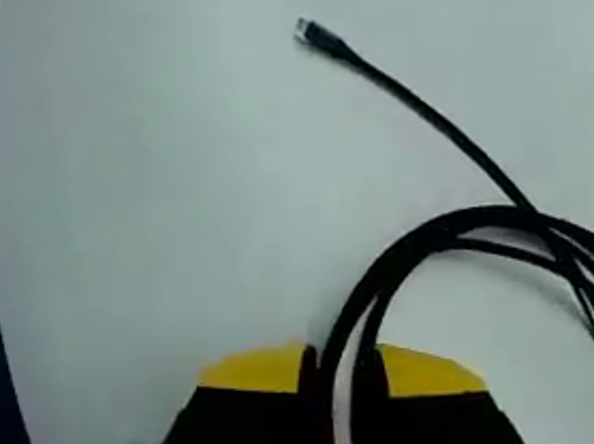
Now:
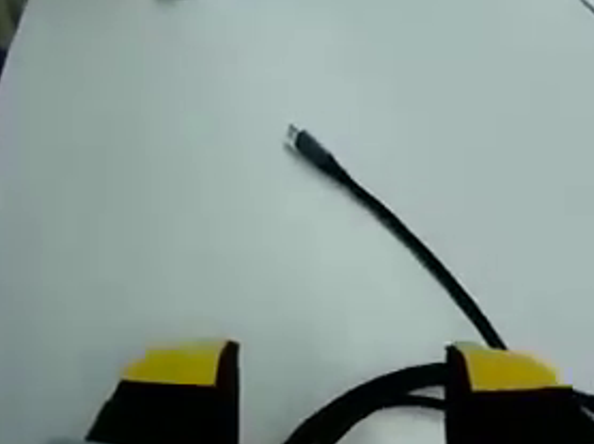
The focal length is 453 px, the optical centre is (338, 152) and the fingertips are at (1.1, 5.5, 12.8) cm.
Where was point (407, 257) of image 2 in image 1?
[424, 126]
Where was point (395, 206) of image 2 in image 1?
[405, 84]
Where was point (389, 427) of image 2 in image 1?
[438, 278]
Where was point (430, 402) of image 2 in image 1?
[481, 245]
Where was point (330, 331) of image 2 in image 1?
[364, 202]
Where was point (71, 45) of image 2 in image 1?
out of view
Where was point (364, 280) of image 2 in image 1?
[390, 148]
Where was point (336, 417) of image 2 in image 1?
[390, 263]
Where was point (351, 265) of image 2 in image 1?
[376, 135]
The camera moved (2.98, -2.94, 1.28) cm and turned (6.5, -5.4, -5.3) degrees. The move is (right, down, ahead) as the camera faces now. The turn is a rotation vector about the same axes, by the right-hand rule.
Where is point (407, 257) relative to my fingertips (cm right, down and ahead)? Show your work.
Same point in image 1: (424, 126)
Lens distortion: small
Corrected for the turn = (424, 126) rotated by (-6.5, 5.4, 5.3) degrees = (469, 188)
Shift in y = 188 - 257 = -69 px
Pixels from centre = 188 - 152 = 36 px
Depth = (focal length · move down - pixels from centre · move ahead) / shift = (453 · (-2.94) - 36 · 1.28) / (-69) = (-1331.82 - 46.08) / (-69) = -1377.9 / (-69) = 20.0 cm
Right of the camera ≈ 3.1 cm
Down from the camera ≈ 4.8 cm
From the fingertips = (right, down, depth) - fingertips = (3.1, 4.8, 20.0) - (1.1, 5.5, 12.8) = (2.0, -0.7, 7.2) cm
Is that point where the fingertips would close? no
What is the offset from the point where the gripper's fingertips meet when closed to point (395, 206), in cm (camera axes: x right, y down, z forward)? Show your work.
Same point in image 1: (405, 84)
Lens distortion: small
Corrected for the turn = (405, 84) rotated by (-6.5, 5.4, 5.3) degrees = (452, 144)
Shift in y = 144 - 206 = -62 px
Pixels from centre = 144 - 152 = -8 px
Depth = (focal length · move down - pixels from centre · move ahead) / shift = (453 · (-2.94) - (-8) · 1.28) / (-62) = (-1331.82 - (-10.24)) / (-62) = -1321.58 / (-62) = 21.3 cm
Right of the camera = (x - centre x) · depth / focal length = (395 - 338) · 21.3 / 453 = 2.7 cm
Down from the camera = (y - centre y) · depth / focal length = (206 - 152) · 21.3 / 453 = 2.5 cm
From the fingertips = (right, down, depth) - fingertips = (2.7, 2.5, 21.3) - (1.1, 5.5, 12.8) = (1.6, -3.0, 8.5) cm
Is that point where the fingertips would close? no
